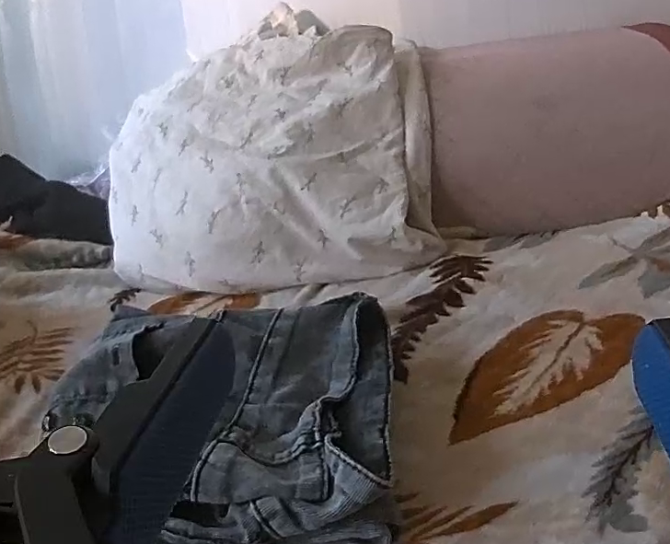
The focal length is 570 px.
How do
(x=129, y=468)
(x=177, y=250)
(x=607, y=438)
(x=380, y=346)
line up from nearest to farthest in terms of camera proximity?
(x=129, y=468) < (x=607, y=438) < (x=380, y=346) < (x=177, y=250)

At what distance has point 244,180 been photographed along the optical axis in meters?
0.581

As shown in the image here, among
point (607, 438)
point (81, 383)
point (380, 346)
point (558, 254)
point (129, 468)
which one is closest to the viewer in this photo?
point (129, 468)

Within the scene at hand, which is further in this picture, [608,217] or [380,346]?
[608,217]

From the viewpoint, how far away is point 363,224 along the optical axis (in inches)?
21.84

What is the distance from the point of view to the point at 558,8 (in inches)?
31.07

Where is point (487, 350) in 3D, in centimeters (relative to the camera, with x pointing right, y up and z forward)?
(11.4, -6.2, 42.2)

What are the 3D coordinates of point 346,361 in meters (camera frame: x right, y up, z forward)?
(0.007, -0.060, 0.379)

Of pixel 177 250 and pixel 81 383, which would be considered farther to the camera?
pixel 177 250

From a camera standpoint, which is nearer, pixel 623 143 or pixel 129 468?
pixel 129 468

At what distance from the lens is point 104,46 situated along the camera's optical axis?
3.106ft

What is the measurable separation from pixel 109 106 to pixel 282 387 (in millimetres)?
835

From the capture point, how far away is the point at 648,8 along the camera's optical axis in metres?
0.757

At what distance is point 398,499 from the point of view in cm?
30.7

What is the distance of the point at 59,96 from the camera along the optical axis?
100.3 cm

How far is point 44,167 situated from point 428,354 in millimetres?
976

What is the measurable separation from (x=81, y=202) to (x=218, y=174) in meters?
0.266

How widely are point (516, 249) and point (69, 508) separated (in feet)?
1.855

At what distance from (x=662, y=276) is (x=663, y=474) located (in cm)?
24.4

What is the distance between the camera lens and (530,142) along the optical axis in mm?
610

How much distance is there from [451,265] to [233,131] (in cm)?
28.4

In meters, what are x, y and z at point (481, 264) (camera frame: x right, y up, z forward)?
(0.147, 0.006, 0.558)

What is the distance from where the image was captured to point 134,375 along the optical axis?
1.142ft
